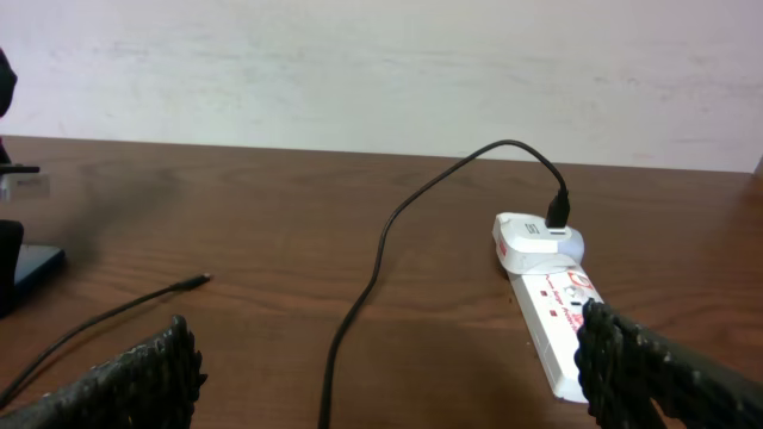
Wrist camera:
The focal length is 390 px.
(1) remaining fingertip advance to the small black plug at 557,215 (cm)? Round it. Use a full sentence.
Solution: The gripper's remaining advance to be level with the small black plug at 557,215 is 23 cm.
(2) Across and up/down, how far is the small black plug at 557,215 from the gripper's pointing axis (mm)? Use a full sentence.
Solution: In gripper coordinates, pointing the fingers straight at the small black plug at 557,215 calls for a shift of 154 mm to the right and 70 mm down.
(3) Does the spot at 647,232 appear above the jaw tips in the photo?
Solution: Yes.
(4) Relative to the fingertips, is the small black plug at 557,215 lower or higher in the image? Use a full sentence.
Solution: The small black plug at 557,215 is higher in the image.
